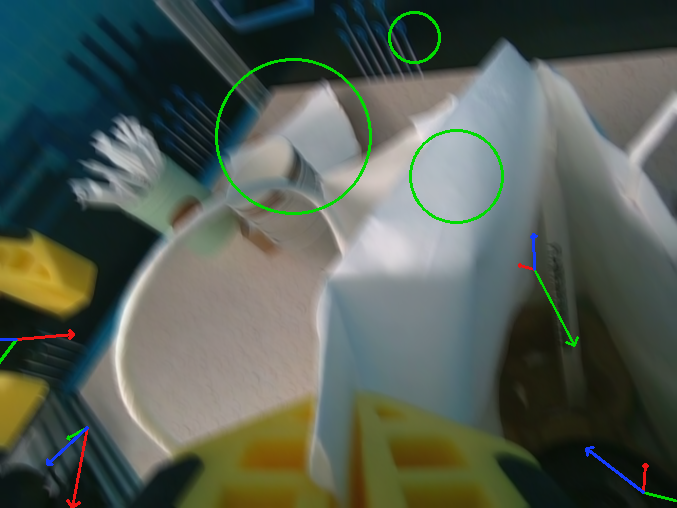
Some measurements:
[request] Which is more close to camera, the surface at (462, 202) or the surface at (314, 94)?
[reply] surface at (462, 202)
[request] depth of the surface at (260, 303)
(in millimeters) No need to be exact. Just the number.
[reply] 584
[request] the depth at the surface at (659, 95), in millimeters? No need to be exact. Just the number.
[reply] 418
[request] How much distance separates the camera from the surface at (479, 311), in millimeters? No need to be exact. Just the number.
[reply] 127
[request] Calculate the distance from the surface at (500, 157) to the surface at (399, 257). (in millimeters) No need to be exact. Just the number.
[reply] 50
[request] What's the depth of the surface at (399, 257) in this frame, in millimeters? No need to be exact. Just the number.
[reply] 119
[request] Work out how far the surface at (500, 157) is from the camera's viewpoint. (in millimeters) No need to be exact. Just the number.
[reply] 133
